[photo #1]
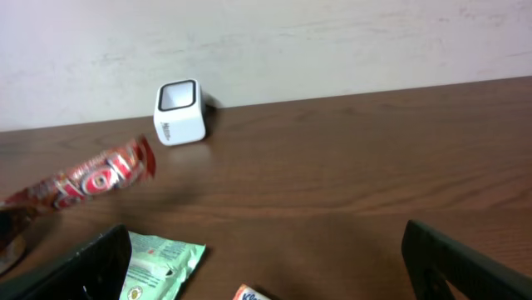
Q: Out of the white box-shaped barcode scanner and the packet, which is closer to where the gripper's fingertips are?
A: packet
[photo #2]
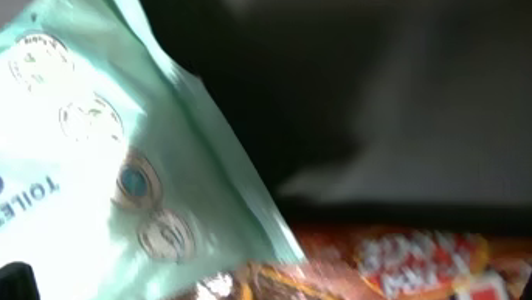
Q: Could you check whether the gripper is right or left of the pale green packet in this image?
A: right
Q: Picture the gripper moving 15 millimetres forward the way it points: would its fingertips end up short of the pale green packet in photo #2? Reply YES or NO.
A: YES.
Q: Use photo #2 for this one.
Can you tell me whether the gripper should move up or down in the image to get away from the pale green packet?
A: down
